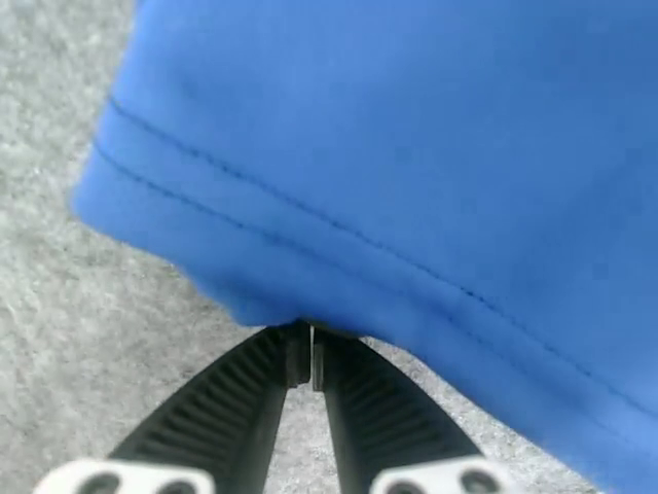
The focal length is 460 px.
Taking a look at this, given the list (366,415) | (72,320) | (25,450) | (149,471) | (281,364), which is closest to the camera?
(149,471)

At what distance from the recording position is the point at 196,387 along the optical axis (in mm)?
98

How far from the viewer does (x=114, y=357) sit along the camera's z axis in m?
0.15

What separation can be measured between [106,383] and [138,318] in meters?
0.03

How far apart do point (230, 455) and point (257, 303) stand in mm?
45

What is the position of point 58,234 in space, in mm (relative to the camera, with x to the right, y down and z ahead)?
(-80, -4, 132)

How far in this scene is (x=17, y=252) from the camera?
135 mm

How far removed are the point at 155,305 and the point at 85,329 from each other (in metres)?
0.03

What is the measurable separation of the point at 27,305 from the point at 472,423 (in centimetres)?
14.7

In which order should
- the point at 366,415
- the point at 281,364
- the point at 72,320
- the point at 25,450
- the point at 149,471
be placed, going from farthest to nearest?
the point at 25,450 > the point at 72,320 > the point at 281,364 > the point at 366,415 > the point at 149,471

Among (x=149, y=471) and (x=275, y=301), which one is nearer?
(x=149, y=471)

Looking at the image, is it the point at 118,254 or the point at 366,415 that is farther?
the point at 118,254

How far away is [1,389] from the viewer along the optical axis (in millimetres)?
156

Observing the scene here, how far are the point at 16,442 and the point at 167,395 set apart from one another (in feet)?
0.21

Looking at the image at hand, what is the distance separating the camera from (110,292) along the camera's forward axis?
14.0cm

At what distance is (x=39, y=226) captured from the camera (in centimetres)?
13.2

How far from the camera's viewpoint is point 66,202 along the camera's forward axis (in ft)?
0.42

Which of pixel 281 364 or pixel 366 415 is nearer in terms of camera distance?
pixel 366 415

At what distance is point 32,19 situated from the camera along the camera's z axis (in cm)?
11.0

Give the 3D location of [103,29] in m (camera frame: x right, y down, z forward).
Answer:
(-0.056, -0.052, 0.110)

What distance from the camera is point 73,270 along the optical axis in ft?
0.45

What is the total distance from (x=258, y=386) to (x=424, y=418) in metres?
0.04

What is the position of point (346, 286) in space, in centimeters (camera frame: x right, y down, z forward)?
(0.2, 1.0, 11.9)
